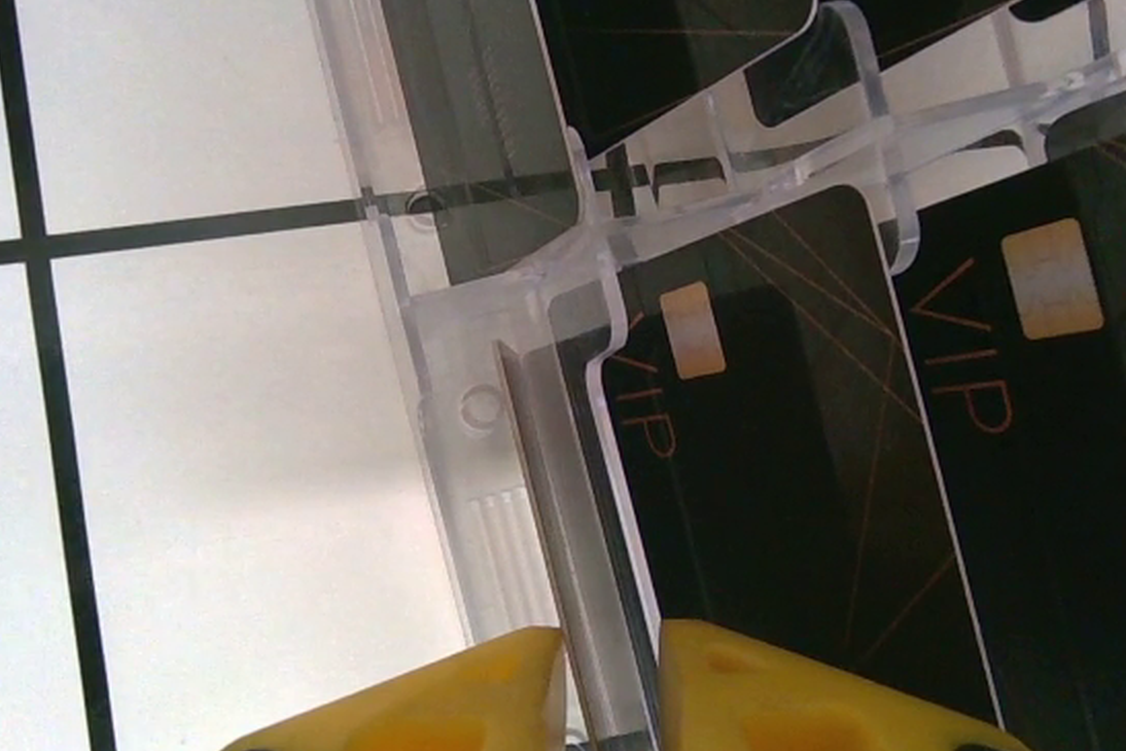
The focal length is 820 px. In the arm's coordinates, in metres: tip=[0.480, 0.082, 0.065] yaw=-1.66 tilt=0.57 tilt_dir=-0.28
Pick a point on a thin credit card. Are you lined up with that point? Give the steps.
Thin credit card: pixel (1077, 295)
Going straight down, the gripper lands at: (580, 599)
Error right in the picture ~ 0.043 m
Error up in the picture ~ 0.039 m
Picture right, in the arm's axes = (cos(yaw), sin(yaw)) = (cos(-1.66), sin(-1.66)) = (-0.089, -0.996)
Picture up, in the arm's axes = (-sin(yaw), cos(yaw)) = (0.996, -0.089)
Move = error right * picture right + error up * picture up = 0.043 * (-0.089, -0.996) + 0.039 * (0.996, -0.089) = (0.035, -0.046) m
Target = tip + move = (0.480, 0.082) + (0.035, -0.046) = (0.515, 0.036) m
Length of the move = sqrt(0.035**2 + (-0.046)**2) = 0.058 m
Lined up (within 0.02 m)? 0.058 >= 0.02, so no
